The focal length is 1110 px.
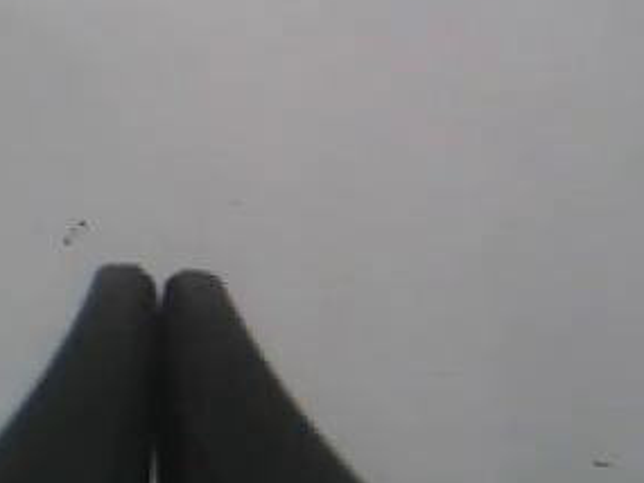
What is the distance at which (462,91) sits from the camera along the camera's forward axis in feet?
1.086

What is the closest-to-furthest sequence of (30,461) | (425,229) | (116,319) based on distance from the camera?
(30,461) → (116,319) → (425,229)

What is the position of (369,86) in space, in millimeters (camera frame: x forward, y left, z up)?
(326, -14, 45)

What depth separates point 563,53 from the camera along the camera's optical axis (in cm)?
34.1

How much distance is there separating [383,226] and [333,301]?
0.026 metres

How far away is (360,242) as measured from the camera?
1.025 feet

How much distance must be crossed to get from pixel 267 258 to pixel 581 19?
124mm

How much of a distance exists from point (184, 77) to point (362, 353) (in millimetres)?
91

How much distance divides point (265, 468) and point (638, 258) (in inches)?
10.24

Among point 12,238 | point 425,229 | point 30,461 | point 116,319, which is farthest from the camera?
point 425,229

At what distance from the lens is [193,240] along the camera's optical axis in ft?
0.993

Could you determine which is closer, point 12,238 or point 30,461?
point 30,461

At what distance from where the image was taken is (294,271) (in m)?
0.307

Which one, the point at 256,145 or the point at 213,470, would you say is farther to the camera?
the point at 256,145

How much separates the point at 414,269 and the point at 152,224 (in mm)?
73

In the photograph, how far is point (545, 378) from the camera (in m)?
0.313

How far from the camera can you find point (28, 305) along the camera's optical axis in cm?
28.9

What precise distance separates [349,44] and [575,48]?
0.068 metres

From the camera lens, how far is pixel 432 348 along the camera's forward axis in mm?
309

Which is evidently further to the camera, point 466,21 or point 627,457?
point 466,21

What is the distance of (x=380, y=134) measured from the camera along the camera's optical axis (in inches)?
12.70

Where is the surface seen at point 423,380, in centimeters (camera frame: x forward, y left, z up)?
(30.6, -2.6, -3.6)

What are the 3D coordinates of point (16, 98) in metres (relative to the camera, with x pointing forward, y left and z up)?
(0.302, 0.085, 0.039)
